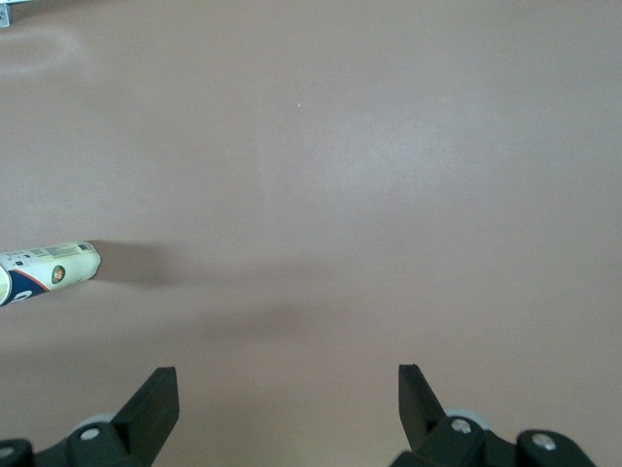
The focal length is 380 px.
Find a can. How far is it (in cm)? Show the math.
Location: (48, 273)
Endpoints: (46, 247), (52, 290)
Size in pixels = √((52 − 46)² + (290 − 247)²) = 43 px
Real size ≈ 6.7 cm
Distance from the camera = focal length × real size ÷ size in pixels = 380 × 6.7 ÷ 43 = 59.2 cm
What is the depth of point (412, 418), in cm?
13.6
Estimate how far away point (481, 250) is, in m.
0.651
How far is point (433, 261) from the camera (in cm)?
65.7
